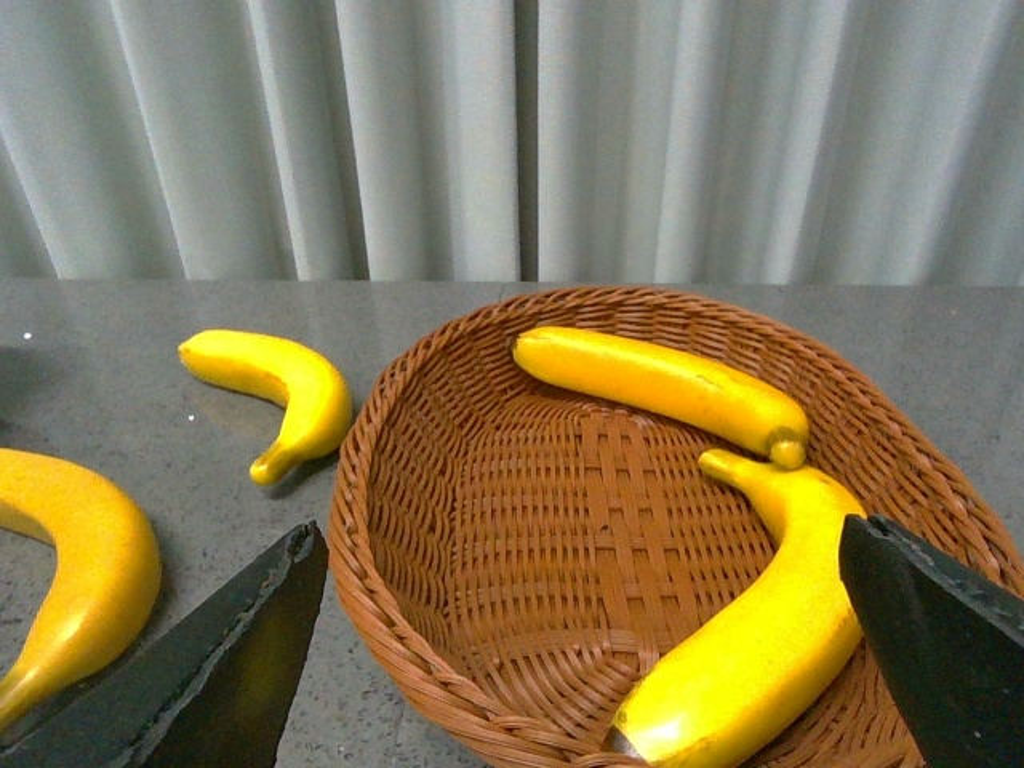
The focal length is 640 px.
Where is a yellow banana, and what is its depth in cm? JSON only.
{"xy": [688, 388], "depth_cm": 37.0}
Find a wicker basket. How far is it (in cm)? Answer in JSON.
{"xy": [532, 535], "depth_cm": 31.4}
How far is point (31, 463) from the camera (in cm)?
32.8
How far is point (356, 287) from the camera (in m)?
0.64
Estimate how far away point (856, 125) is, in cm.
60.5
